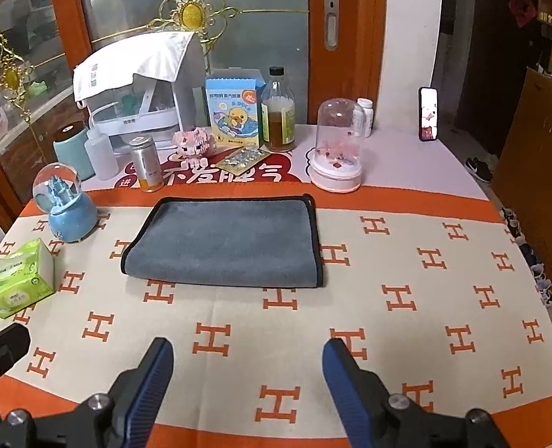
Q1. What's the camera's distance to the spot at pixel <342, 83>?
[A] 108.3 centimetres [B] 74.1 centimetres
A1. B

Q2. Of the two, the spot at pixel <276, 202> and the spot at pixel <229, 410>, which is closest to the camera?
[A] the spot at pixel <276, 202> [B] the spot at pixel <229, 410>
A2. B

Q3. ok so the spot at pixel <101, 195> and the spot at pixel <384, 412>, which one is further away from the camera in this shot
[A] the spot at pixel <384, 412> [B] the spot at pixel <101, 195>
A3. B

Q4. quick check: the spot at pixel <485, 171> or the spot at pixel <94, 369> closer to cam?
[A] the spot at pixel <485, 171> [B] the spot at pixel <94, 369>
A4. B

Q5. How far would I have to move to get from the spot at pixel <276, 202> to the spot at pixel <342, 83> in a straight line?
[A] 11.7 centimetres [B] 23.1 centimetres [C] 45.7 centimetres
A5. C

